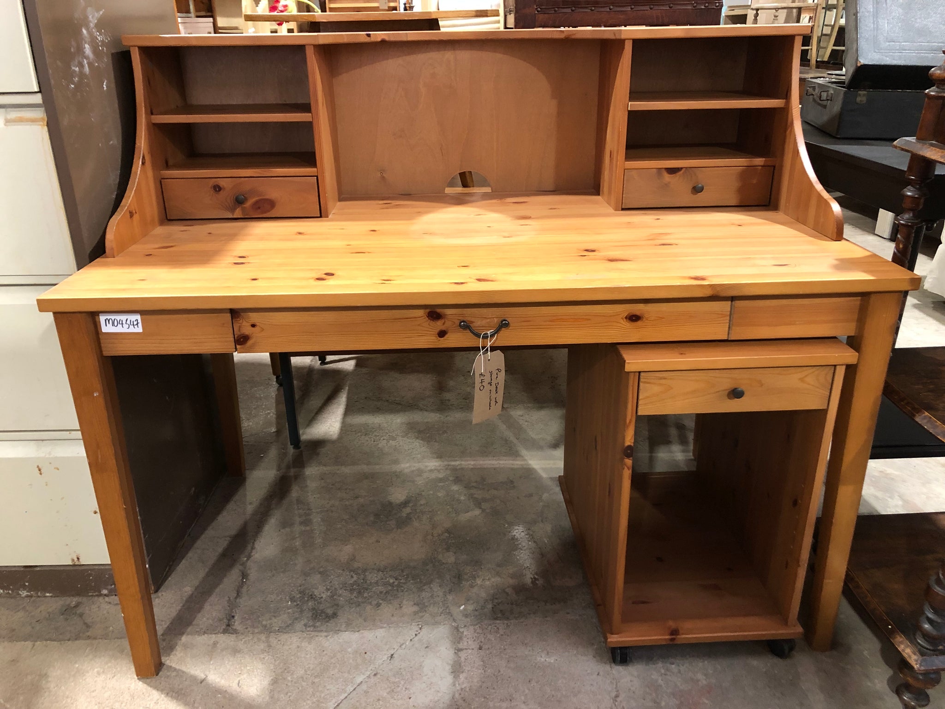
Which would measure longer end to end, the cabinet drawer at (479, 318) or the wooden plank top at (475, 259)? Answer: the wooden plank top
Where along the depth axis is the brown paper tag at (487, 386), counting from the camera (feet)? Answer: roughly 5.4 ft
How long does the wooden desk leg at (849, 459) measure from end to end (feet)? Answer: roughly 2.1 ft
